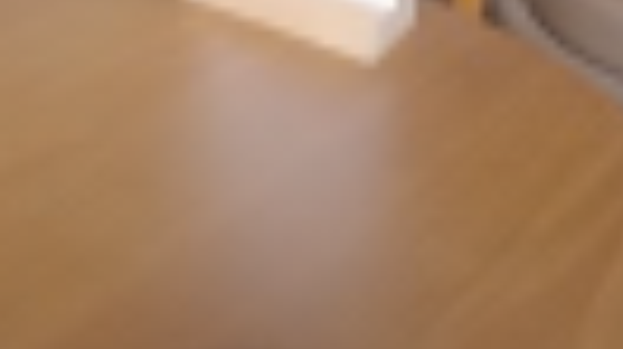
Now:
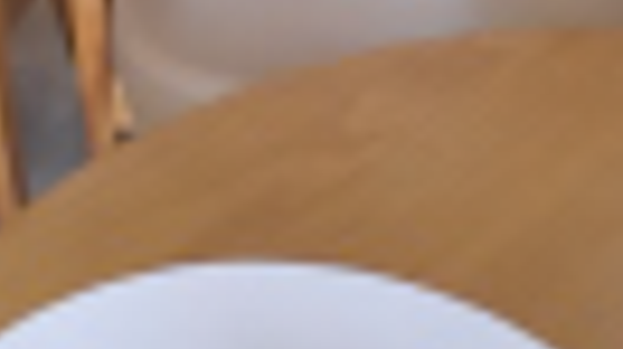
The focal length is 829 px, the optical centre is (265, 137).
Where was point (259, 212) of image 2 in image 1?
out of view
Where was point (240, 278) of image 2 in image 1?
out of view
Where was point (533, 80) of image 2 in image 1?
out of view
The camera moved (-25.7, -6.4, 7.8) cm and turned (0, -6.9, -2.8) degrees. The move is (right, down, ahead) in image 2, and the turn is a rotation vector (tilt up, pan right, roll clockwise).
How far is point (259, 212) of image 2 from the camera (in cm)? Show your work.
Match in image 1: out of view, so can't triangulate
Depth ≈ 29.9 cm
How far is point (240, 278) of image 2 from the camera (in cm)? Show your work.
Match in image 1: out of view, so can't triangulate
Depth ≈ 27.1 cm
